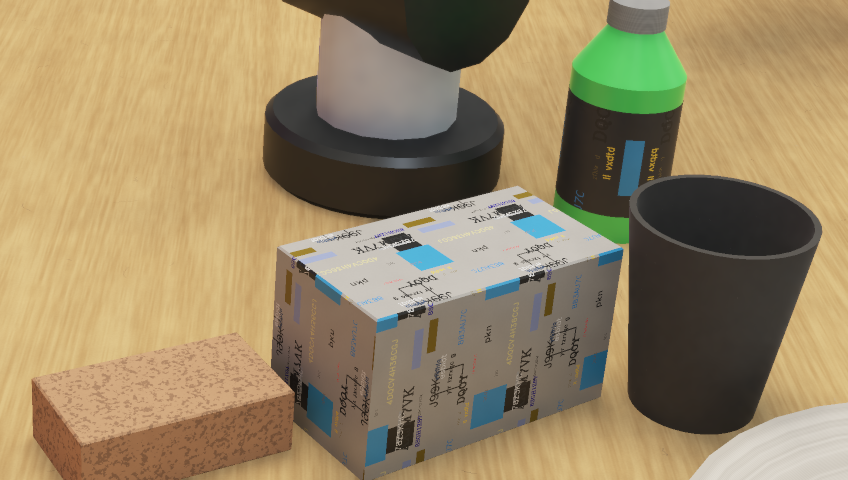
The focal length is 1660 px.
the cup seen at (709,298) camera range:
66.1 cm.
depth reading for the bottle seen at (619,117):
82.4 cm.
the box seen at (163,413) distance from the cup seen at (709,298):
21.9 cm.
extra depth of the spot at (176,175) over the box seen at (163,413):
25.6 cm.
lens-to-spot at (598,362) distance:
70.7 cm.
